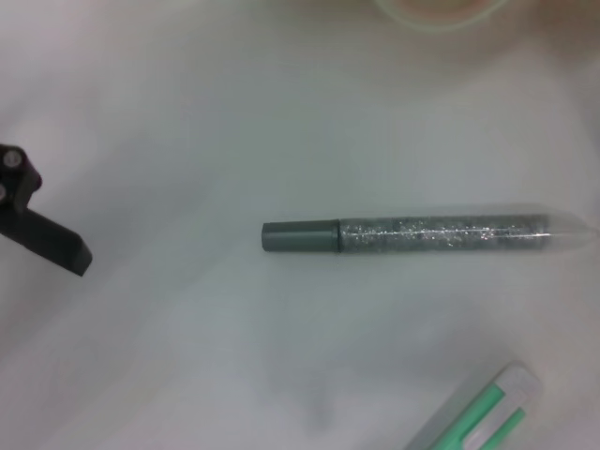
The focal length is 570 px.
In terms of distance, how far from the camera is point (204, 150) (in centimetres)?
25.8

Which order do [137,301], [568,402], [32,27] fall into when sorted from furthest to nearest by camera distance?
[32,27]
[137,301]
[568,402]

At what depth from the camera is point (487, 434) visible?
0.696 ft

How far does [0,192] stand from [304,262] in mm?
124

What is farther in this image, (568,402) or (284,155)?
(284,155)

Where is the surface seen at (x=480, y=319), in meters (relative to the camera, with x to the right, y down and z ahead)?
(0.069, 0.037, 0.225)

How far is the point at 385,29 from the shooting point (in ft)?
0.850

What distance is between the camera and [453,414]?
21.8cm

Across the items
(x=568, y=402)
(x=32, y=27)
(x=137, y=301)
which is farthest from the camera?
(x=32, y=27)

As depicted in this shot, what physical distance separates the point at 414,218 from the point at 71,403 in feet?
0.532

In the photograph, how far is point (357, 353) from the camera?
22.9 centimetres

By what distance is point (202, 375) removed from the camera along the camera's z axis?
23.5 centimetres

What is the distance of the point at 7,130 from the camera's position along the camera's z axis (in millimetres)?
275

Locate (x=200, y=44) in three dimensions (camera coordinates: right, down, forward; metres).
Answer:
(-0.050, -0.086, 0.271)

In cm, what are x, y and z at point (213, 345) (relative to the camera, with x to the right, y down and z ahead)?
(-3.9, 5.0, 23.8)

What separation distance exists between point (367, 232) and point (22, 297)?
0.156m

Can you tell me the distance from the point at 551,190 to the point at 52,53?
240 millimetres

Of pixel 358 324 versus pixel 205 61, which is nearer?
pixel 358 324

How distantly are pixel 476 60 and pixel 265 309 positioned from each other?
0.142 meters

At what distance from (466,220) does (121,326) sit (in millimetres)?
151

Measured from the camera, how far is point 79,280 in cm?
25.3

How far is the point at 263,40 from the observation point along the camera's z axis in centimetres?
26.6
